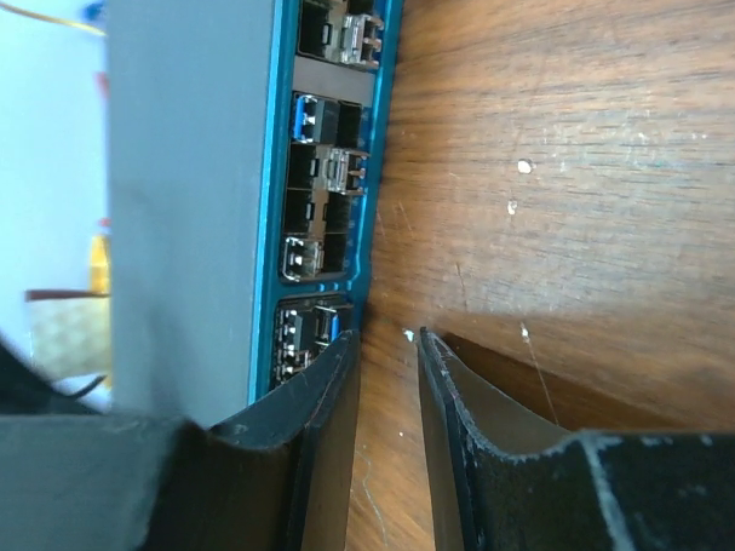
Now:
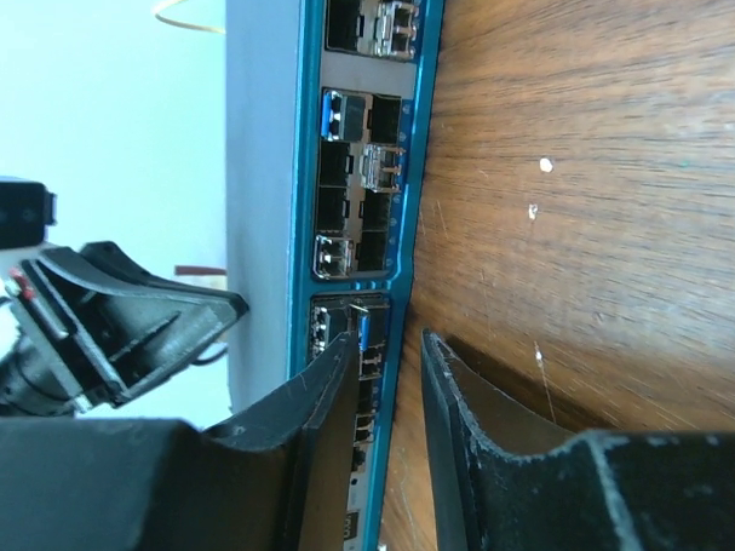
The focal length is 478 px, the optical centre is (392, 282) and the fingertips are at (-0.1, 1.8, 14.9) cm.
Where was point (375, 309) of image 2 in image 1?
[341, 309]
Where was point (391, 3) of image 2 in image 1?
[361, 15]
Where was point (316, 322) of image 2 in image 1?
[283, 326]
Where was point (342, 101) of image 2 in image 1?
[317, 104]
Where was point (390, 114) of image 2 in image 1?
[351, 120]
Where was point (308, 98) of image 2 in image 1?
[281, 100]
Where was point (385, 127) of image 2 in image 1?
[346, 133]
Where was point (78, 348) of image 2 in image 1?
out of view
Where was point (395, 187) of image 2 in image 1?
[359, 189]
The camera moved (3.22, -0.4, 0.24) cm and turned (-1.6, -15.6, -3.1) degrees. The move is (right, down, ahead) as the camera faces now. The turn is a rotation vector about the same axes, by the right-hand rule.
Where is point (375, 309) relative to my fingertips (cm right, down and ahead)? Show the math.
Match in image 1: (341, 309)
Lens distortion: small
Without the rotation = (341, 309) rotated by (1.6, 15.6, 3.1) degrees = (471, 296)
Disparity in x = 471 − 375 = 96 px
Pixels from centre = 471 − 392 = 79 px
Depth = (focal length × move right − pixels from centre × move ahead) / disparity = (478 × 3.22 − 79 × 0.24) / 96 = (1539.16 − 18.96) / 96 = 1520.2 / 96 = 15.8 cm
Right of the camera = (x − centre x) × depth / focal length = (375 − 392) × 15.8 / 478 = -0.6 cm
Down from the camera = (y − centre y) × depth / focal length = (309 − 282) × 15.8 / 478 = 0.9 cm
Offset = (right, down, depth) − fingertips = (-0.6, 0.9, 15.8) − (-0.1, 1.8, 14.9) = (-0.5, -0.9, 0.9) cm
Would closing now pinch that exact spot? maybe
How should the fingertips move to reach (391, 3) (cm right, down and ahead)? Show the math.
Match in image 1: (361, 15)
Lens distortion: small
Without the rotation = (361, 15) rotated by (1.6, 15.6, 3.1) degrees = (509, -7)
Disparity in x = 509 − 391 = 118 px
Pixels from centre = 509 − 392 = 117 px
Depth = (focal length × move right − pixels from centre × move ahead) / disparity = (478 × 3.22 − 117 × 0.24) / 118 = (1539.16 − 28.08) / 118 = 1511.08 / 118 = 12.8 cm
Right of the camera = (x − centre x) × depth / focal length = (391 − 392) × 12.8 / 478 = 0.0 cm
Down from the camera = (y − centre y) × depth / focal length = (3 − 282) × 12.8 / 478 = -7.5 cm
Offset = (right, down, depth) − fingertips = (0.0, -7.5, 12.8) − (-0.1, 1.8, 14.9) = (0.1, -9.3, -2.1) cm
Would closing now pinch that exact spot? no
